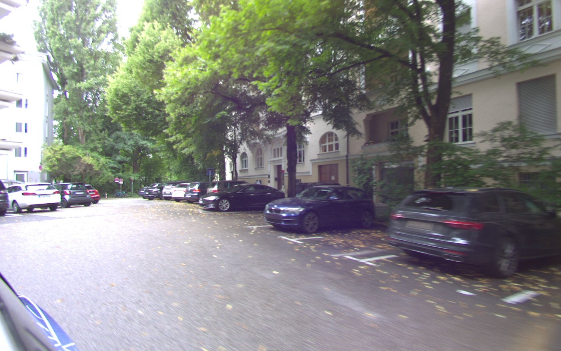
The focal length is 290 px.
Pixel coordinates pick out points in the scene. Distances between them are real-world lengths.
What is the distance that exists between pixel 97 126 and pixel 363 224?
4670 cm

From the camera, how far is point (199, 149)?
17.2m

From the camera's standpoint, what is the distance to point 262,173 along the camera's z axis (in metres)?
32.4

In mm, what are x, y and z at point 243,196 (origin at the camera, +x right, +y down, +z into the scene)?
(-1699, 1112, 15187)

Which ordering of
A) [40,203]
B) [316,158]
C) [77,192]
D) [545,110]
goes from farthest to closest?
1. [316,158]
2. [77,192]
3. [40,203]
4. [545,110]

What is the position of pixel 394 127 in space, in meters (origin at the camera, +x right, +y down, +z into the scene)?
(8.37, -3.22, 20.55)

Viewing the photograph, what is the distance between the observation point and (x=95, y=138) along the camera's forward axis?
38749 mm

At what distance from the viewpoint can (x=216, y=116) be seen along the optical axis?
11.9 m

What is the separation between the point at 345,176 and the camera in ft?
69.8

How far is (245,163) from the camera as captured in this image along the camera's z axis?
36.8 meters

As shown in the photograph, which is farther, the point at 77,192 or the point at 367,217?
the point at 77,192

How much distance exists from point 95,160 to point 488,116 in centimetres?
4139

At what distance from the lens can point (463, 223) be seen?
446 cm

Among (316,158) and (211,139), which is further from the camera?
(316,158)

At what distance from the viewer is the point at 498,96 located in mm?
13234

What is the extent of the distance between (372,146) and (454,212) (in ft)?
50.4

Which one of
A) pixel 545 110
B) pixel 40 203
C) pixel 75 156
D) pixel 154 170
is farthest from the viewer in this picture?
pixel 154 170

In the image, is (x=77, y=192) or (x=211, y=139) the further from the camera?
(x=77, y=192)

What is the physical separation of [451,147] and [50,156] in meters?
39.7

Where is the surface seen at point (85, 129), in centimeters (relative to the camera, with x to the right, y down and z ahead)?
(-2442, -560, 3739)

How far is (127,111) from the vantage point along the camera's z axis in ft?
72.3

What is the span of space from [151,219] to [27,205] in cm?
770

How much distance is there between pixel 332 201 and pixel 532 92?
10.6m
